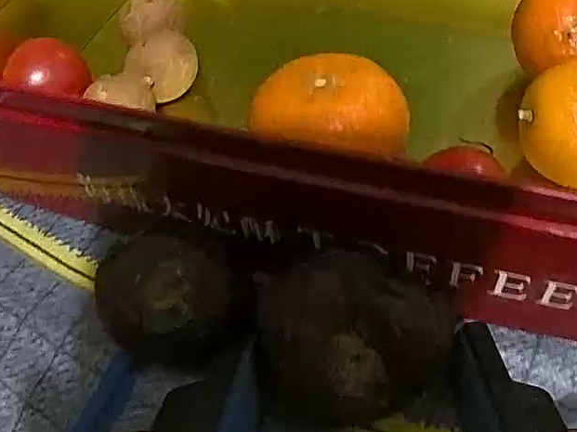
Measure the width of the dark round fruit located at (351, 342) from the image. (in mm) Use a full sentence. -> A grasp on the dark round fruit located at (351, 342) requires a jaw opening of about 37 millimeters.
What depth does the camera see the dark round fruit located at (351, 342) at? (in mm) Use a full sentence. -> The distance from the camera to the dark round fruit located at (351, 342) is 102 millimeters.
